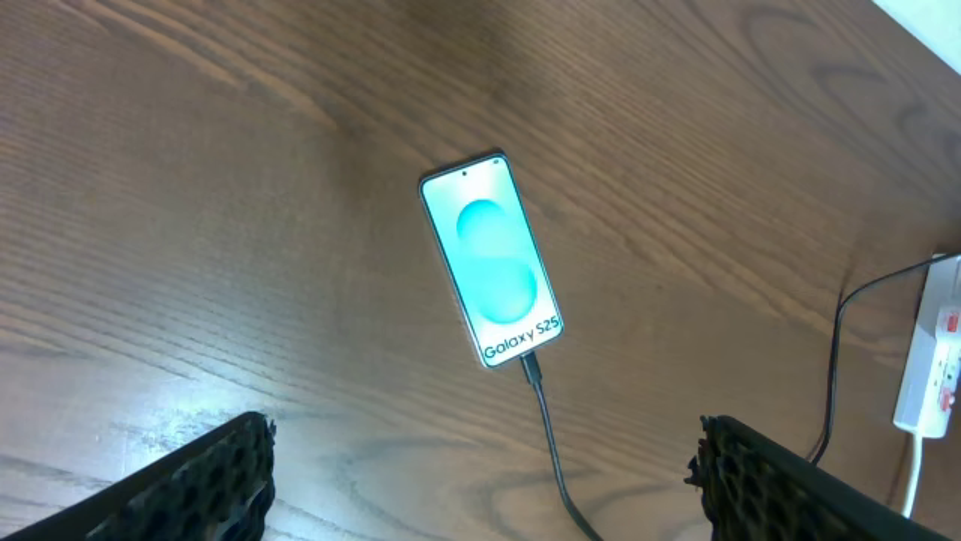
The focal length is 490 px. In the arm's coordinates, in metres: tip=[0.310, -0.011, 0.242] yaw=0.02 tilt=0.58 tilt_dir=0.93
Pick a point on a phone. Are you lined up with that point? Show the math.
Phone: pixel (469, 193)
Spot straight below the gripper: (342, 316)
Gap right in the image: about 0.085 m
Gap up in the image: about 0.086 m
Image right, in the arm's axes = (cos(yaw), sin(yaw)) = (cos(0.02), sin(0.02)) = (1.000, 0.020)
Image up, in the arm's axes = (-sin(yaw), cos(yaw)) = (-0.020, 1.000)
Move = gap right * image right + gap up * image up = 0.085 * (1.000, 0.020) + 0.086 * (-0.020, 1.000) = (0.083, 0.088) m
Goal = tip + move = (0.310, -0.011) + (0.083, 0.088) = (0.393, 0.077) m
Distance to move = sqrt(0.083^2 + 0.088^2) = 0.121 m
Lined up (within 0.02 m)? 0.121 >= 0.02, so no
